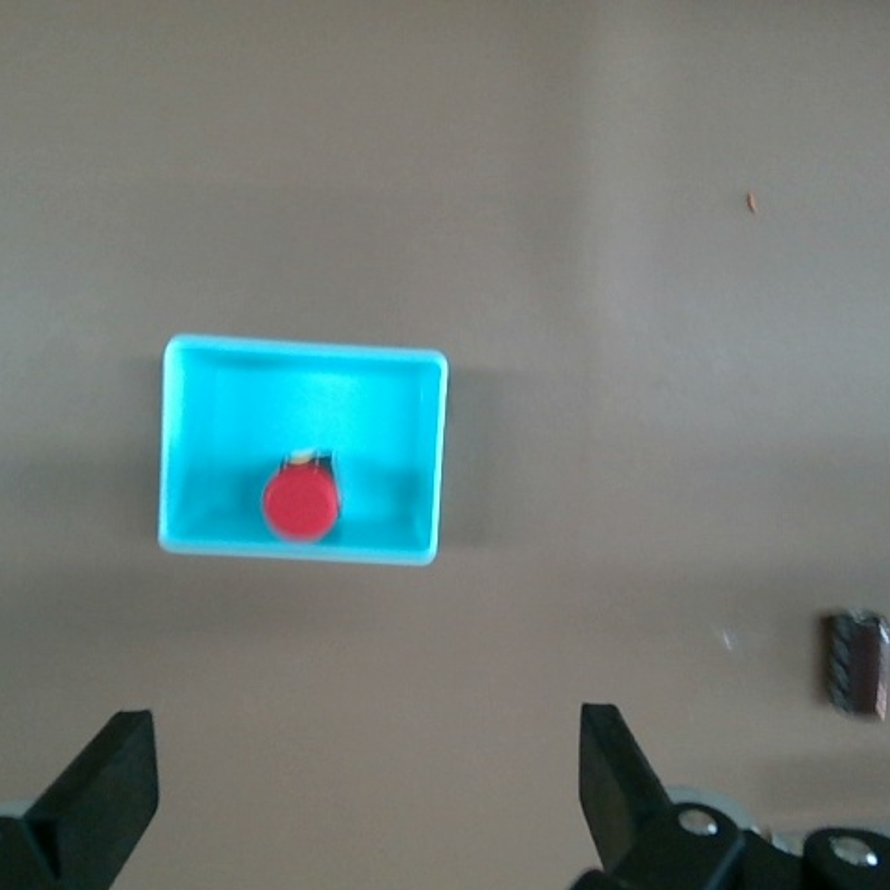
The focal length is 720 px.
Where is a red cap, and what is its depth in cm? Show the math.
Location: (303, 505)
Edge pixels: (301, 464), (301, 540)
Size in the image = 540 - 464 = 76 px
Physical size ≈ 3.8 cm
Depth = focal length · physical size / size in the image = 720 · 3.8 / 76 = 36.0 cm
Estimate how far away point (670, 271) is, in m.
0.44
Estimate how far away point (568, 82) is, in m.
0.42
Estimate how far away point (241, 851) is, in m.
0.46
